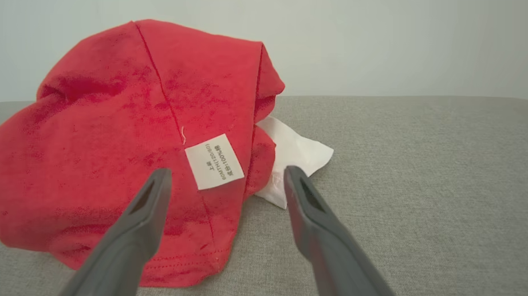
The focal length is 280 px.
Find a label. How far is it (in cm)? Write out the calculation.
Location: (215, 160)
Endpoints: (205, 141), (222, 184)
Size in the image = √((222 - 205)² + (184 - 141)²) = 46 px
Actual size ≈ 2.6 cm
Depth = focal length · actual size / size in the image = 280 · 2.6 / 46 = 15.8 cm
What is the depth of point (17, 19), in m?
0.58
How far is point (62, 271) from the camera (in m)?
0.18
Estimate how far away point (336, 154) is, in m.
0.27
